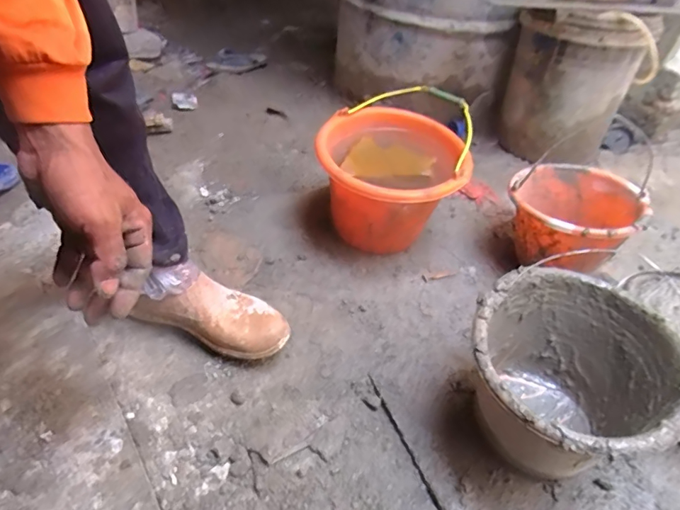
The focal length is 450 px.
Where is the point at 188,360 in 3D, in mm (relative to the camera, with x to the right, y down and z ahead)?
(-222, 155, 656)

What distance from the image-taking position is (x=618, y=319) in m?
0.581

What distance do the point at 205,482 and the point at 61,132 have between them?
16.87 inches

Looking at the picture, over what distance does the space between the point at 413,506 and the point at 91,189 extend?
0.491m

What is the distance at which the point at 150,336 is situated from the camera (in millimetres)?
670

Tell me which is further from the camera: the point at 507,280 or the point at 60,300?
the point at 60,300

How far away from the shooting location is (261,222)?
921 mm

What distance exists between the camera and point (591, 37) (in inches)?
37.49

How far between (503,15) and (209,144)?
780 millimetres

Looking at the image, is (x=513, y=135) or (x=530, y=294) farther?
(x=513, y=135)

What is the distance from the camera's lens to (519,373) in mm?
673

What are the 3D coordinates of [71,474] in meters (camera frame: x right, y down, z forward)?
(-0.307, 0.251, 0.513)

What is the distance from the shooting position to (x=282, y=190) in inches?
40.92

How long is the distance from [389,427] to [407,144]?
52.6cm

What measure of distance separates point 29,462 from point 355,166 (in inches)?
24.79

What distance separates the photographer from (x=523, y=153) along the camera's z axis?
1.199 metres

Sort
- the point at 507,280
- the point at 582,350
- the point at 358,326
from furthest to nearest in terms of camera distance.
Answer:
the point at 358,326, the point at 582,350, the point at 507,280

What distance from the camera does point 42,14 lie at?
0.999 feet

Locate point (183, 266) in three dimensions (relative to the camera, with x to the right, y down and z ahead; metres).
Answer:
(-0.217, 0.016, 0.623)

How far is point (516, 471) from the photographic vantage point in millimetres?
576

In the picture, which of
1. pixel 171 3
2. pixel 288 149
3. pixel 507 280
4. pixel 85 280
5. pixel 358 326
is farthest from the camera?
pixel 171 3

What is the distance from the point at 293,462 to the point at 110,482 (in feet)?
0.700
